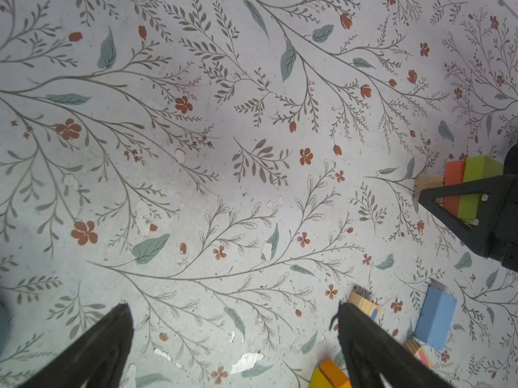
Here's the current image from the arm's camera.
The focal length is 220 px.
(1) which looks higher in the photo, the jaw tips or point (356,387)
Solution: The jaw tips.
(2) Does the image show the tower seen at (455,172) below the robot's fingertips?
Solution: No.
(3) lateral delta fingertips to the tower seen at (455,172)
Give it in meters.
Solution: 0.231 meters right.
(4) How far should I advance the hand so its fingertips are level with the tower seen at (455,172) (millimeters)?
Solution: ~149 millimeters.
